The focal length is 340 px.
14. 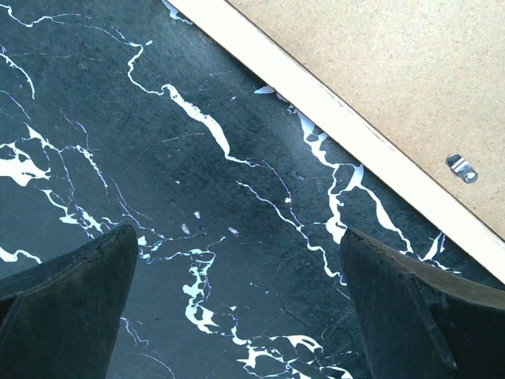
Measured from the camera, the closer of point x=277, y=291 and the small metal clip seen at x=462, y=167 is the small metal clip seen at x=462, y=167.
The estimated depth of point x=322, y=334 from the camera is 23.7 centimetres.
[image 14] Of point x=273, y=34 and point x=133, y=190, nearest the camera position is point x=273, y=34.
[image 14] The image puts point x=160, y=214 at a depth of 19.7 centimetres.
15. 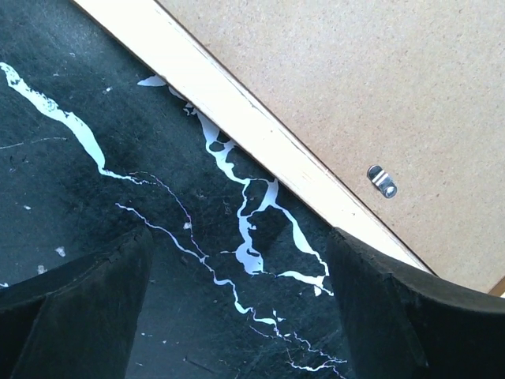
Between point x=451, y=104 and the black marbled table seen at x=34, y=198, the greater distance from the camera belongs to point x=451, y=104.
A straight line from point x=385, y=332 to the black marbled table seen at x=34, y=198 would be 13.0 centimetres long.
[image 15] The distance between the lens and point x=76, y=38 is 11.7 centimetres.
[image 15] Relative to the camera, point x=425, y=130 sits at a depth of 16.8 centimetres.
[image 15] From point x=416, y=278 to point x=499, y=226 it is 15.9 centimetres.
